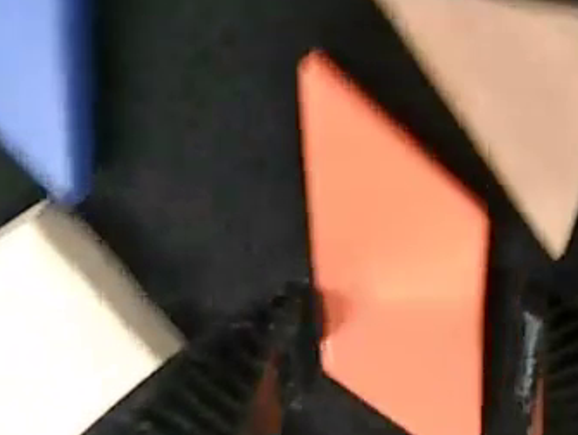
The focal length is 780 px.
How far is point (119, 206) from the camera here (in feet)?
0.412

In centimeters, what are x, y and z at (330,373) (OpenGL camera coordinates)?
(0.7, -2.6, -13.3)

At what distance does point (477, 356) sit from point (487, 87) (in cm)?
4.6

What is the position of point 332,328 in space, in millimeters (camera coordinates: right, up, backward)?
(7, -18, -128)

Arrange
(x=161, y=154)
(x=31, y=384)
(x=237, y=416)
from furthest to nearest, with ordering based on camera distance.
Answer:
(x=31, y=384) → (x=161, y=154) → (x=237, y=416)

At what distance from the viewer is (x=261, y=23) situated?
0.355ft

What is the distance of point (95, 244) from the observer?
130 mm

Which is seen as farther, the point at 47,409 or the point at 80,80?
the point at 47,409

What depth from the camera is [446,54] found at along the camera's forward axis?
0.101 metres

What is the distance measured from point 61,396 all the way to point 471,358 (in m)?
0.073

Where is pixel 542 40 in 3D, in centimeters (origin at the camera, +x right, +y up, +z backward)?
(3.2, 2.3, -9.7)

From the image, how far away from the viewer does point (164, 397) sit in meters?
0.103

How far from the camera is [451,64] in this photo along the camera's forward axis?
0.101 m

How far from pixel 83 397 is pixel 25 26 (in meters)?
0.068

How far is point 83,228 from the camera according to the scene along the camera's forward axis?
12.9cm

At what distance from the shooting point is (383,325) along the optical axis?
125mm

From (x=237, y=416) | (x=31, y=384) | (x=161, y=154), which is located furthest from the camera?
(x=31, y=384)

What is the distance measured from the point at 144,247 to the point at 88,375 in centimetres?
2.8

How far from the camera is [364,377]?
131 mm

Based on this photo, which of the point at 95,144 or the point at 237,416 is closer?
the point at 237,416

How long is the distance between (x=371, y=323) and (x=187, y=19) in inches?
2.14

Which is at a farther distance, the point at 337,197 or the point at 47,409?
the point at 47,409

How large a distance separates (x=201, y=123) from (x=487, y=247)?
0.153 ft
